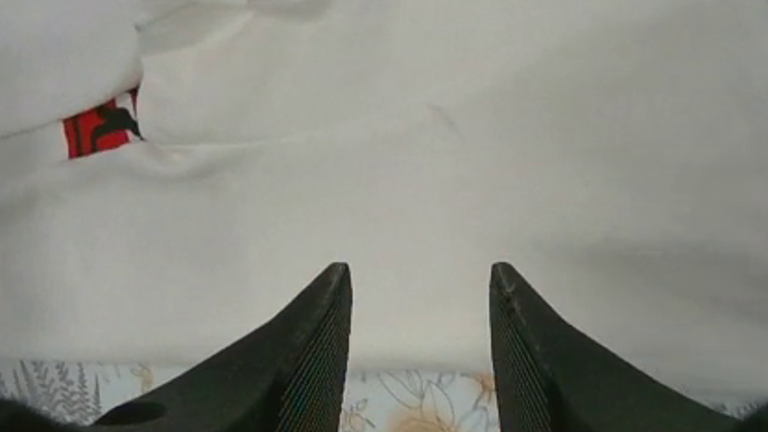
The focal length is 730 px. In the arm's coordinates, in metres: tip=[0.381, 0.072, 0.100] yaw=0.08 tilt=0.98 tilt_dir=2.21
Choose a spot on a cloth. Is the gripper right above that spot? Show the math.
Cloth: at (468, 34)
Where the gripper would land: (602, 229)
Offset right in the picture ~ -0.046 m
Offset up in the picture ~ 0.060 m
Picture right, in the arm's axes = (cos(yaw), sin(yaw)) = (cos(0.08), sin(0.08)) = (0.997, 0.080)
Picture up, in the arm's axes = (-sin(yaw), cos(yaw)) = (-0.080, 0.997)
Move = offset right * picture right + offset up * picture up = -0.046 * (0.997, 0.080) + 0.060 * (-0.080, 0.997) = (-0.051, 0.056) m
Target = tip + move = (0.381, 0.072) + (-0.051, 0.056) = (0.330, 0.128) m
Distance to move = sqrt((-0.051)**2 + 0.056**2) = 0.076 m
Lined up (within 0.02 m)? 0.076 >= 0.02, so no
